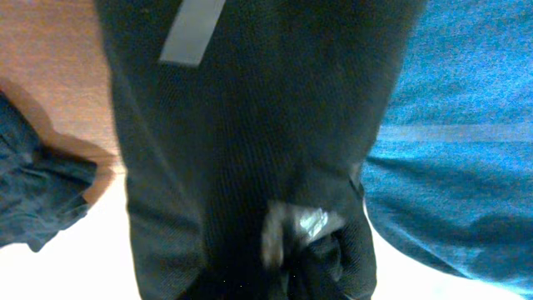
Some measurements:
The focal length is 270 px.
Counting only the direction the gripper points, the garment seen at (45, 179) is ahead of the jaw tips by 6.1 in.
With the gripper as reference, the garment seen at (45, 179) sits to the left.
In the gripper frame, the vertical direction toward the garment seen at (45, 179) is down.
